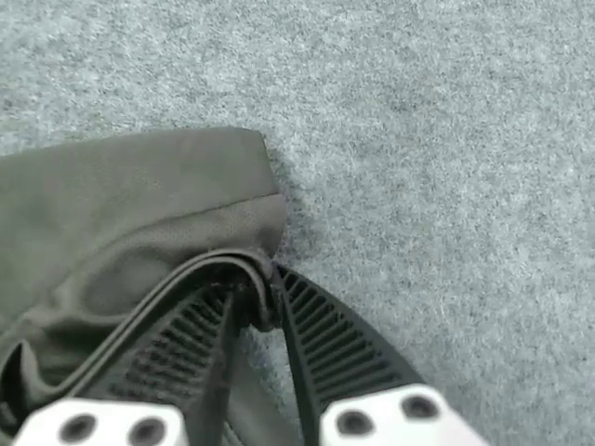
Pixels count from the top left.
Input: At what distance from the camera does point (147, 227) appear in m? Reply in plain English.
Output: It's roughly 0.137 m from the lens.
Input: Check the photo: how much farther is point (123, 109) than the olive shirt at (121, 204) in m? Reply in plain English.
Output: My estimate is 0.035 m.
Input: Could you estimate how much farther point (392, 161) is from the camera than point (329, 300) in m? Reply in plain English.
Output: By about 0.083 m.
Input: In this picture, how far from the camera is point (364, 184) in m? Reply in plain English.
Output: It's roughly 0.188 m from the lens.
Input: Range to point (501, 262) in m? Reply in plain English.
Output: Roughly 0.192 m.
Input: What depth would a depth sensor at the camera report for point (590, 177) in m? Reply in plain English.
Output: About 0.215 m from the camera.
Input: How far from point (501, 262) is the olive shirt at (121, 204) in m? Reply in plain English.
Output: Looks like 0.162 m.
Input: Distance of point (364, 184) relative to point (392, 161) in m? Reply in plain English.
Output: About 0.019 m apart.
